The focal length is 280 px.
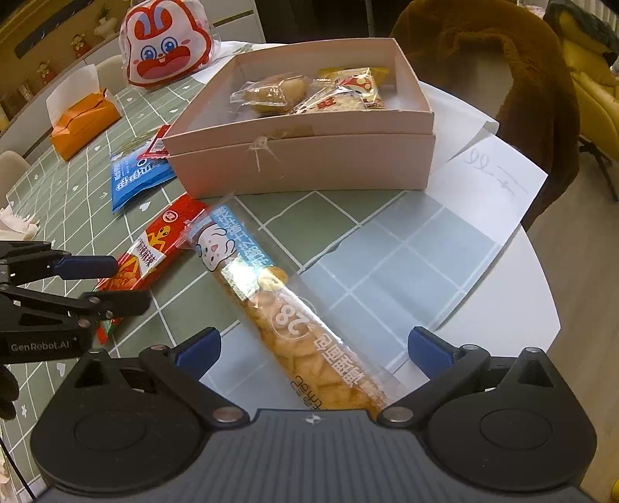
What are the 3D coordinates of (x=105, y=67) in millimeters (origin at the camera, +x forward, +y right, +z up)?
(667, -763, 710)

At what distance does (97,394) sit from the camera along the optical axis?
0.165 feet

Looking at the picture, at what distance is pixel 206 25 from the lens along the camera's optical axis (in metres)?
0.411

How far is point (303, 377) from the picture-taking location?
115mm

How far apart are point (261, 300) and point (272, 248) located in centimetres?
7.2

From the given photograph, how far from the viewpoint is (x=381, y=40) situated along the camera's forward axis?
0.836ft

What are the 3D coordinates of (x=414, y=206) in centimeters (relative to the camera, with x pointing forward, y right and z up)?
(20.1, 7.4, 4.1)

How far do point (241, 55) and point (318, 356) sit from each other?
34.9 centimetres

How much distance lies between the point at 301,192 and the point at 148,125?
32.7 cm

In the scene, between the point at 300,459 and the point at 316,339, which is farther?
the point at 316,339

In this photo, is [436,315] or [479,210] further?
[479,210]

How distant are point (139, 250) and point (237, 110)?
20.7cm

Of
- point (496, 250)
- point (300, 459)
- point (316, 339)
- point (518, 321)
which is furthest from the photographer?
point (496, 250)

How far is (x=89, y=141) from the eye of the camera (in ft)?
1.368

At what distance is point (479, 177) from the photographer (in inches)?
8.18

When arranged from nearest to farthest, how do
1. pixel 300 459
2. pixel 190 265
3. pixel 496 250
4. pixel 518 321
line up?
pixel 300 459 → pixel 518 321 → pixel 496 250 → pixel 190 265

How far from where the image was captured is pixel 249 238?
16.6cm

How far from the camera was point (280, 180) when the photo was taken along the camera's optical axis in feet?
0.705

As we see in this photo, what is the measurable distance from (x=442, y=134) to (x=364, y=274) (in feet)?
0.556

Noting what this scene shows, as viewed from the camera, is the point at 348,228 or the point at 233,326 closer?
the point at 233,326

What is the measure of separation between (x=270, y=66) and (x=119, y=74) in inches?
35.29

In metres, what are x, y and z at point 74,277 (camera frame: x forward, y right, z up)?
(0.167, -0.184, -0.013)

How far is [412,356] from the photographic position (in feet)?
0.417
